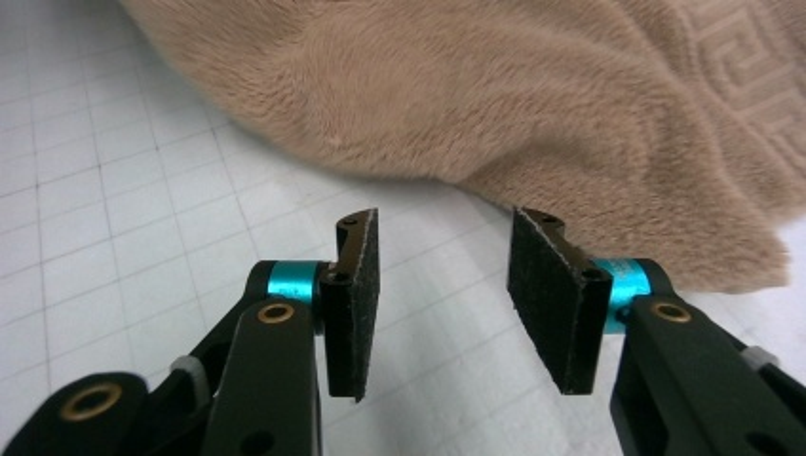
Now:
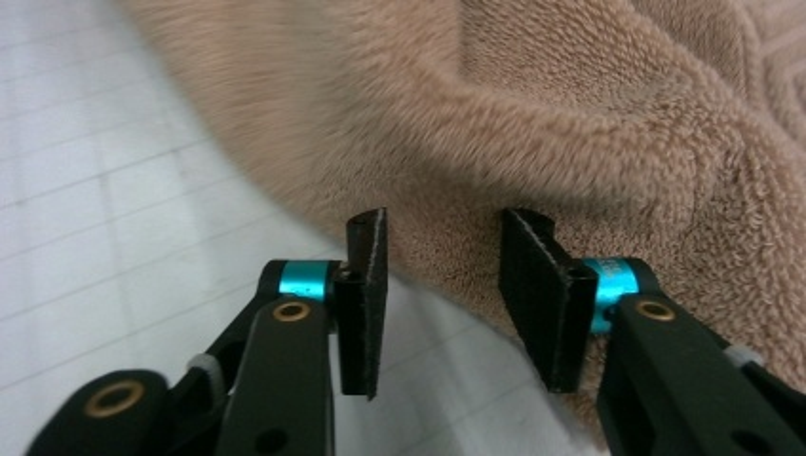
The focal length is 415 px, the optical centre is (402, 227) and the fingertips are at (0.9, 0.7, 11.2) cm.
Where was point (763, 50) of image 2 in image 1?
[697, 36]
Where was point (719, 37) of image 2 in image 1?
[664, 27]
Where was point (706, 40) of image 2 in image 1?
[654, 31]
